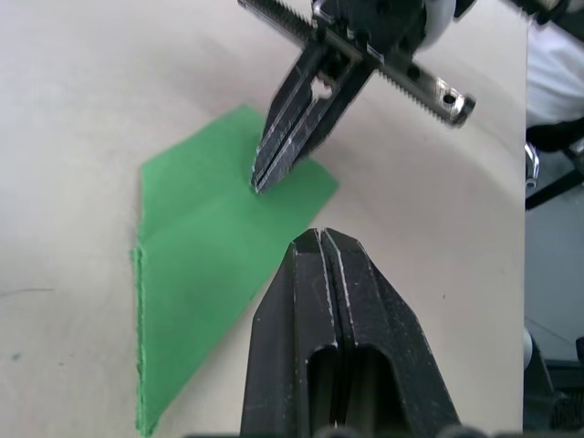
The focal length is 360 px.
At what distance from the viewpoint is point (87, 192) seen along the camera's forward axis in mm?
156

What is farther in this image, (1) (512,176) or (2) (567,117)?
(2) (567,117)

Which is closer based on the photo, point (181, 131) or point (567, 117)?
point (181, 131)

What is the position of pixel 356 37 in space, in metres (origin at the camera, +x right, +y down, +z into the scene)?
(0.026, -0.073, 0.144)

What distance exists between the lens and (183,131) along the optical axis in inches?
7.44

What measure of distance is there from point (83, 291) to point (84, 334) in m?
0.016

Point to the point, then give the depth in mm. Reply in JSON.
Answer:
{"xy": [260, 179], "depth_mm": 168}

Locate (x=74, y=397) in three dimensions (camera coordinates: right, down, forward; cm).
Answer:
(-7.2, 5.9, 11.7)

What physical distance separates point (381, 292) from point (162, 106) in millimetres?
172

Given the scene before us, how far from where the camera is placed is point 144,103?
0.193 m

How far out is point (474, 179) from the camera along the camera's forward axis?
26.5cm

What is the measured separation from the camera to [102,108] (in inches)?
7.20

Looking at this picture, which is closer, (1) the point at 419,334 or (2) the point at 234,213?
(1) the point at 419,334

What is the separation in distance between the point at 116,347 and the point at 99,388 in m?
0.014

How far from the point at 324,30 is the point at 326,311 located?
0.425 feet

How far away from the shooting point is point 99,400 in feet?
0.389

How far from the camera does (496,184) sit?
272 millimetres

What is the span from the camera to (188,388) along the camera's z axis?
12.7 cm
